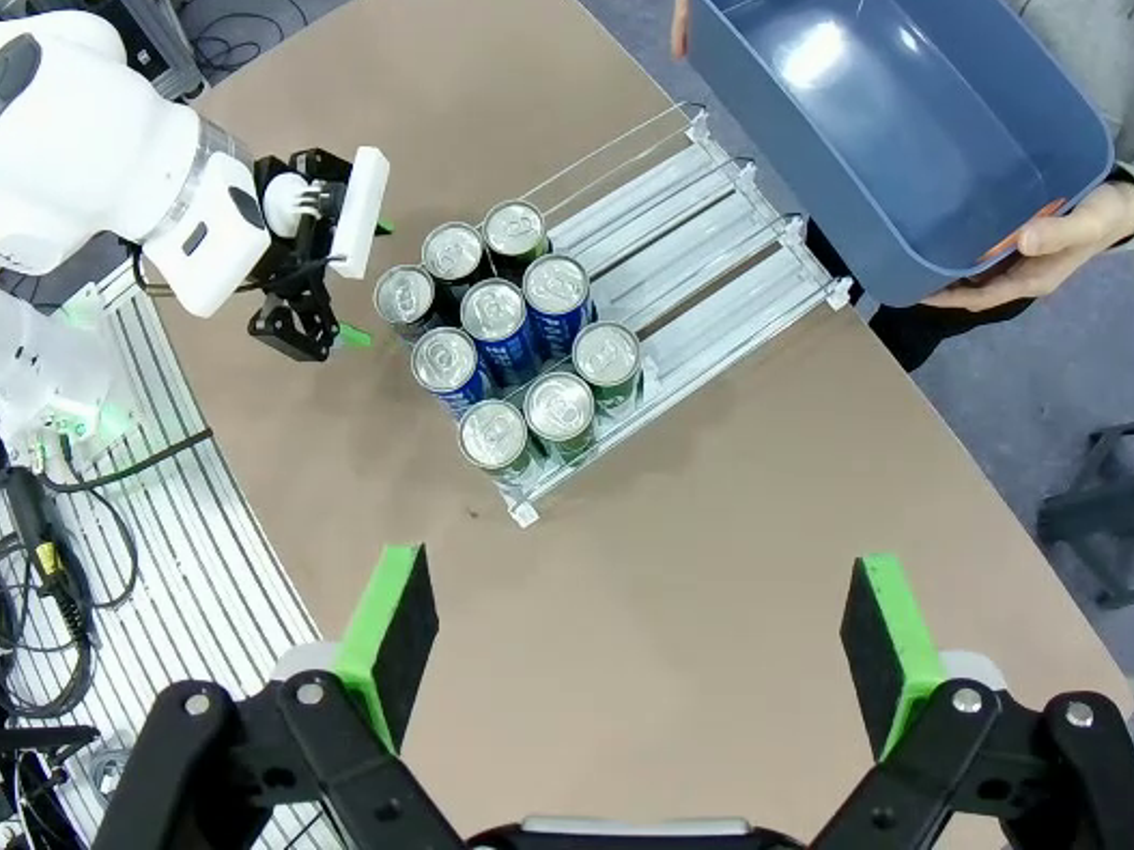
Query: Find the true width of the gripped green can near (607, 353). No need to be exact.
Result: 5 centimetres.
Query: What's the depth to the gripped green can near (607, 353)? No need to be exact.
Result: 58 centimetres.
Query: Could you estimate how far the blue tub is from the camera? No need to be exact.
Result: 54 centimetres.
